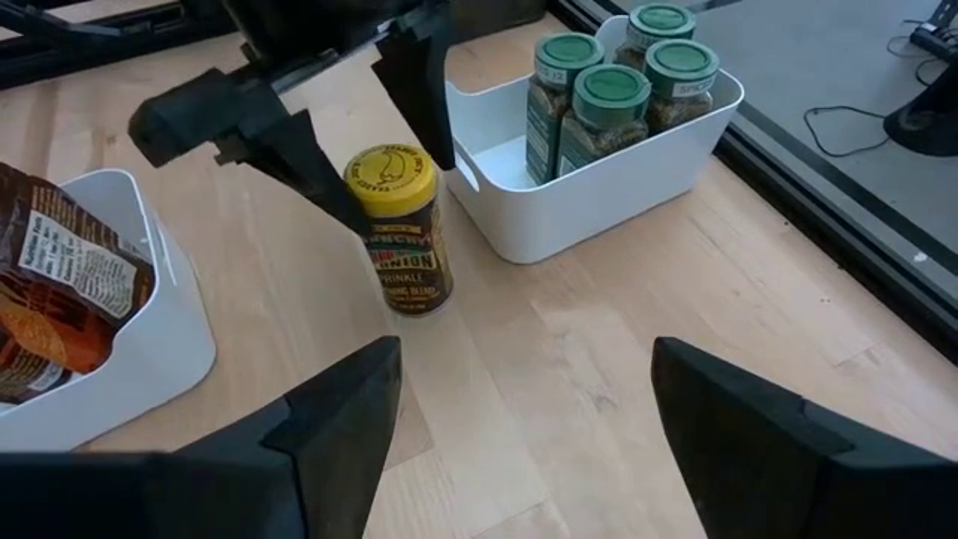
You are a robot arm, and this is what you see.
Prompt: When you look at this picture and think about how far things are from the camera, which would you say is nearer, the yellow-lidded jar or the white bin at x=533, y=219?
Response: yellow-lidded jar

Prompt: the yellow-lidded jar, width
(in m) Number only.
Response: 0.042

